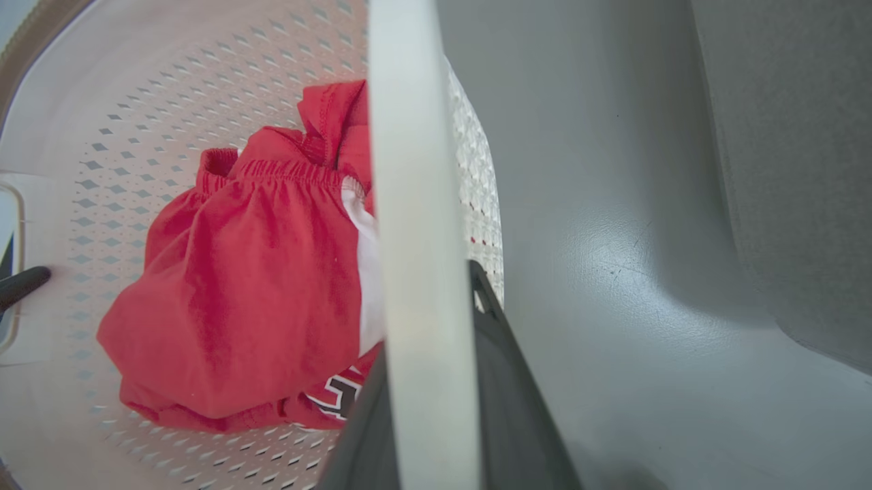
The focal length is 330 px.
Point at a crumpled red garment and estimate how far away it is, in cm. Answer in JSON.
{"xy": [252, 292], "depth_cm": 13.6}
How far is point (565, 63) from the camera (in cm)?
18.2
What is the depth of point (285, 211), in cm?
14.5
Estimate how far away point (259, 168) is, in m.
0.15
